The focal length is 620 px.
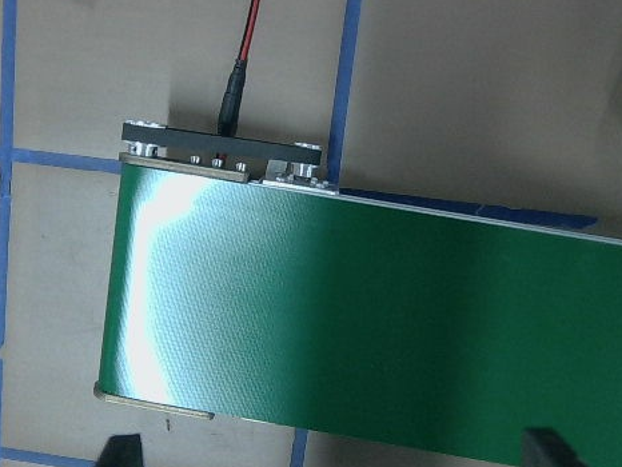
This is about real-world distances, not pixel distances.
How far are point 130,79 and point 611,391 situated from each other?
0.371m

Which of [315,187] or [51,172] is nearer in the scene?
[315,187]

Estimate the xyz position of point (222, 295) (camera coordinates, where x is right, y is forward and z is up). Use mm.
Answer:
(-55, 378, -38)

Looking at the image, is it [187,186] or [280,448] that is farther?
[280,448]

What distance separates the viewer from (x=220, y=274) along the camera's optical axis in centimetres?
37.6

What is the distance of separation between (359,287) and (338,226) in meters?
0.040

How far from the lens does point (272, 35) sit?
421mm

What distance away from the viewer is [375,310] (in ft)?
1.238

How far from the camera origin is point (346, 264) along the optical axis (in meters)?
0.373

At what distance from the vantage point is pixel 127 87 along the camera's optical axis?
1.409ft

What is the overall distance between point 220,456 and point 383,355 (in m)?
0.180

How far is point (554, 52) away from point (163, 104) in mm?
268

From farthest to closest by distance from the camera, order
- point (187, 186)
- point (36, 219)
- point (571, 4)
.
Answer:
point (36, 219) → point (571, 4) → point (187, 186)

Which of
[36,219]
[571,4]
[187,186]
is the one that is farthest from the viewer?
[36,219]

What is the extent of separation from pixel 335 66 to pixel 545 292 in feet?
0.653

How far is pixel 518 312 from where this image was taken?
1.230 feet

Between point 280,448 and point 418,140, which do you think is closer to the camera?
point 418,140

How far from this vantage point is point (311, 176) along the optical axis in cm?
40.2

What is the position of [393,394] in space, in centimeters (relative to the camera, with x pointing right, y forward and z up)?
(5.0, 38.6, -9.9)

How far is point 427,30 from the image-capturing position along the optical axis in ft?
1.372

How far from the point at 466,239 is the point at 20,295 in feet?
1.074

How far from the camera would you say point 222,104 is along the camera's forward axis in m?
0.426

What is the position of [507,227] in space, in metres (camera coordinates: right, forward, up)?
(0.114, 0.365, 0.004)
